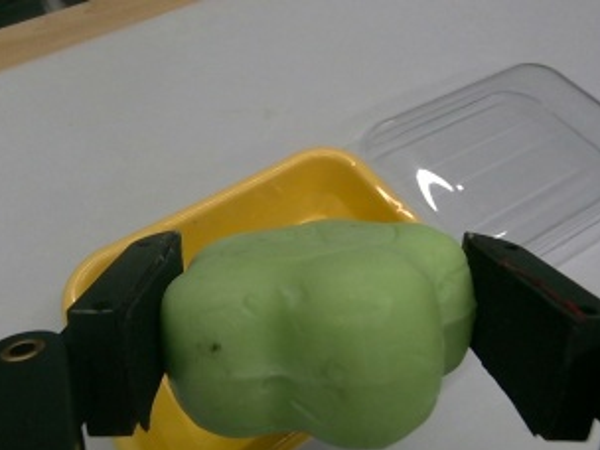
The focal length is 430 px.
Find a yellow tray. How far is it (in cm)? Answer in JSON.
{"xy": [320, 184], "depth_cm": 18.9}
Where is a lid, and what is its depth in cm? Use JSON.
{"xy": [512, 160], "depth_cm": 23.0}
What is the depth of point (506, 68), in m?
0.271
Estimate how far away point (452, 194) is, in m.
0.217
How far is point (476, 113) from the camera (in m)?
0.249
